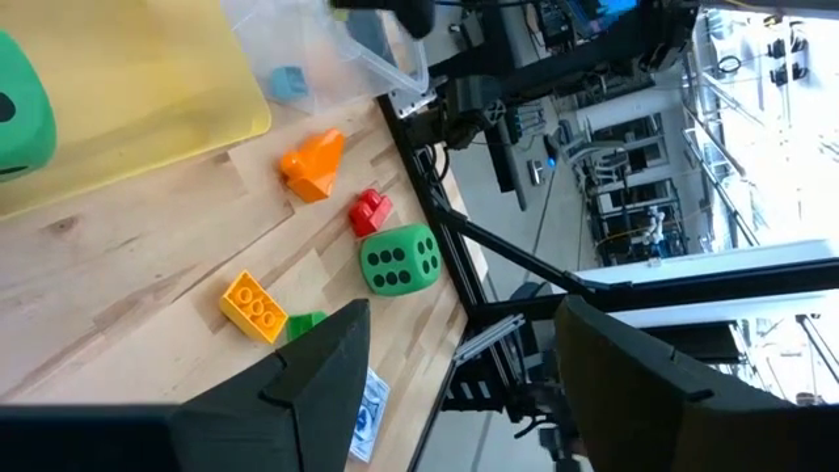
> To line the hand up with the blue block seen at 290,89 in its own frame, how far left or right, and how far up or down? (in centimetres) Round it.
Left: 15 cm / up: 5 cm
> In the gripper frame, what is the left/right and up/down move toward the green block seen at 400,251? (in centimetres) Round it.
Left: 4 cm / down: 14 cm
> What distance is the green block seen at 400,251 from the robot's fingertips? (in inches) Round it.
16 in
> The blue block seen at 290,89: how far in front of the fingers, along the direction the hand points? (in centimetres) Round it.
38 cm
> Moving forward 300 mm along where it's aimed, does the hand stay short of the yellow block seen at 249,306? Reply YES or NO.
NO
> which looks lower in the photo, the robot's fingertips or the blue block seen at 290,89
The robot's fingertips
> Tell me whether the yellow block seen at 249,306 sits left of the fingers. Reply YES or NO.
YES
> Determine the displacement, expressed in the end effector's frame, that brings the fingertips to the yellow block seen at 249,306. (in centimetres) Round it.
Left: 16 cm / down: 12 cm / forward: 23 cm
